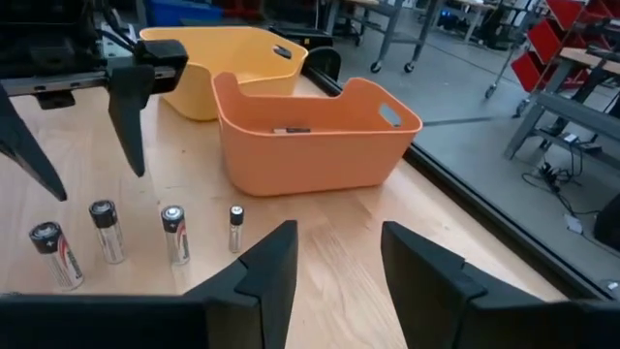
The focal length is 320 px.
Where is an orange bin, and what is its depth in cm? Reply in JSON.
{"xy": [336, 150], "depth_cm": 28.5}
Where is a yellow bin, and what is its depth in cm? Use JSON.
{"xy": [246, 51], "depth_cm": 51.9}
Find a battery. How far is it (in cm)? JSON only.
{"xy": [46, 234], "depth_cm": 17.7}
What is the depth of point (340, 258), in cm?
26.7
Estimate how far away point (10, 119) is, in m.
0.18
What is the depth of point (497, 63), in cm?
468.6
